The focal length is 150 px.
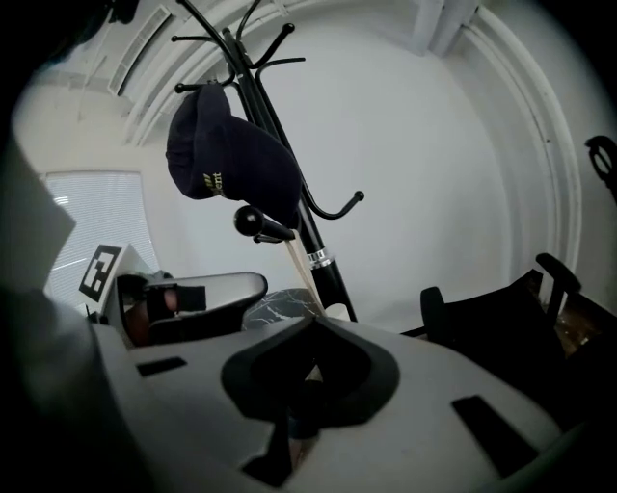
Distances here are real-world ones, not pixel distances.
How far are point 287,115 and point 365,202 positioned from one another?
722 mm

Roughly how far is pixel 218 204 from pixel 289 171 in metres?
1.096

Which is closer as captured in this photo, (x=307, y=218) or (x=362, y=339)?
(x=362, y=339)

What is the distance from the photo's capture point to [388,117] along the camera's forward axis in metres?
0.615

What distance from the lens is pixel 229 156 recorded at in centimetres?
13.2

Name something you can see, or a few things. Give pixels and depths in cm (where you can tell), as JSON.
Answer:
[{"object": "knobbed hook", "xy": [255, 222], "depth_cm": 9.1}, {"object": "thin beige strap", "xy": [301, 270]}]

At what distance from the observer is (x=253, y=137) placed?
130mm

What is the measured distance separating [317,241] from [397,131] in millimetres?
883

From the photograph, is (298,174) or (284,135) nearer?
(298,174)

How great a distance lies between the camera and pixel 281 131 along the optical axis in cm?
20.1

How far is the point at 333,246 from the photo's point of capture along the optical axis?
797 mm

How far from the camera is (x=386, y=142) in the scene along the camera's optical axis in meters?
0.649

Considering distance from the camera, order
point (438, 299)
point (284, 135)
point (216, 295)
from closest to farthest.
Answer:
point (216, 295) → point (284, 135) → point (438, 299)

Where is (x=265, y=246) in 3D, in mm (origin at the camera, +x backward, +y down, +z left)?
(-947, 12, 308)

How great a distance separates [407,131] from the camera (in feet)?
1.993

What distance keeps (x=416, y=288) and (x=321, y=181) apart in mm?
840

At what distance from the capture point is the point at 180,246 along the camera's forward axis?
1144 millimetres

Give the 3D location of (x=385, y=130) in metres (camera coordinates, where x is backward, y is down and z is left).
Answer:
(-0.635, -0.633, -0.408)
